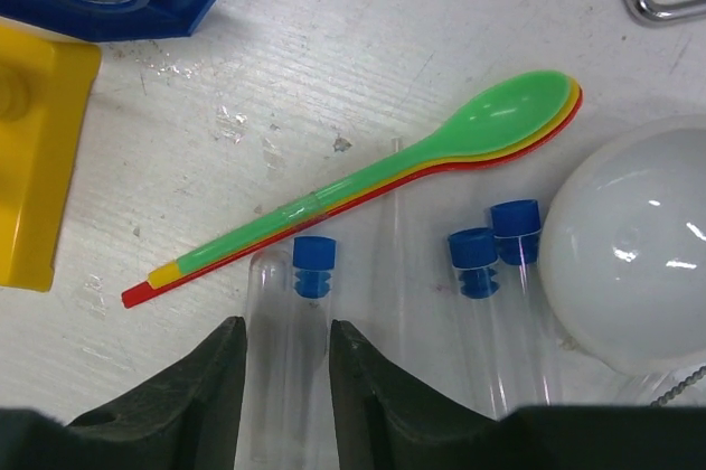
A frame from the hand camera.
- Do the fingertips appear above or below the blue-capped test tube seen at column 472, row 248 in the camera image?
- below
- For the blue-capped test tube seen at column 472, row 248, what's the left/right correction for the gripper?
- right by 5.3 cm
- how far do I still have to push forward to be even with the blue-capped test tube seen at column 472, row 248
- 1.0 cm
